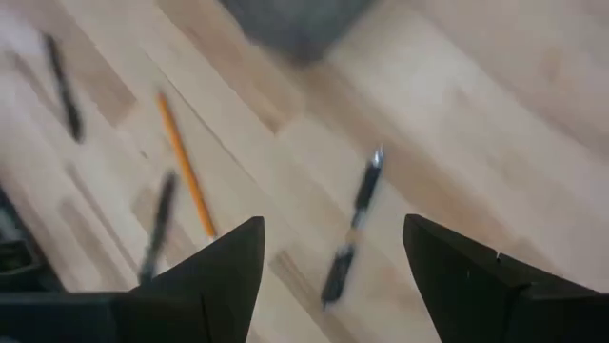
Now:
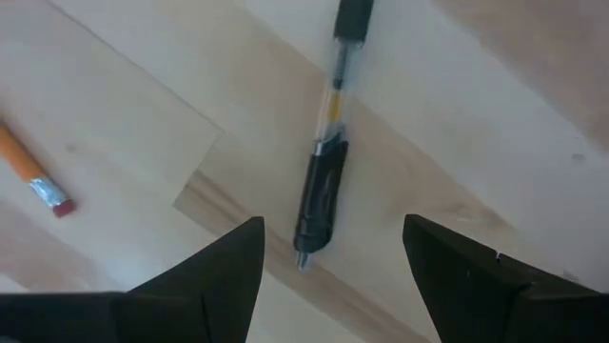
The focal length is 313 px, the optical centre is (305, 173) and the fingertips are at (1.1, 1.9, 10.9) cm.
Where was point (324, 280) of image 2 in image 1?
[333, 322]
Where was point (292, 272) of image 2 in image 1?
[319, 315]
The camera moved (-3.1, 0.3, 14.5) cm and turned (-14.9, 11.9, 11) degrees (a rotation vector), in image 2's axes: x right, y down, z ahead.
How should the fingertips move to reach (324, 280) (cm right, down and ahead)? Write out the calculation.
Match in image 1: (333, 322)
Lens distortion: small
Without the rotation = (333, 322) rotated by (14.9, -11.9, -11) degrees = (286, 230)
Disparity in y = 230 - 280 = -50 px
Pixels from centre = 230 - 173 = 57 px
Depth = (focal length · move down - pixels from centre · move ahead) / disparity = (313 · 0.3 - 57 · 14.5) / (-50) = (93.9 - 826.5) / (-50) = -732.6 / (-50) = 14.7 cm
Right of the camera = (x - centre x) · depth / focal length = (324 - 305) · 14.7 / 313 = 0.9 cm
Down from the camera = (y - centre y) · depth / focal length = (280 - 173) · 14.7 / 313 = 5.0 cm
From the fingertips = (right, down, depth) - fingertips = (0.9, 5.0, 14.7) - (1.1, 1.9, 10.9) = (-0.2, 3.1, 3.8) cm
Is that point where the fingertips would close? no
